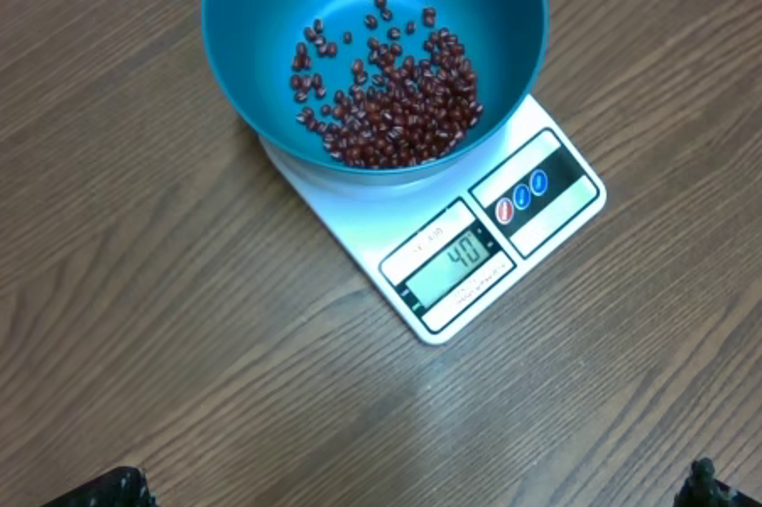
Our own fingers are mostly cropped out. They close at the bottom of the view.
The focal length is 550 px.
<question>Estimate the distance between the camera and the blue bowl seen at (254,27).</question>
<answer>about 0.296 metres</answer>
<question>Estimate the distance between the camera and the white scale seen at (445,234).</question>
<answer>about 0.335 metres</answer>
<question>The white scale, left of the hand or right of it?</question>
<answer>right</answer>
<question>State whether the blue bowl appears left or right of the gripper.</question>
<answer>left</answer>
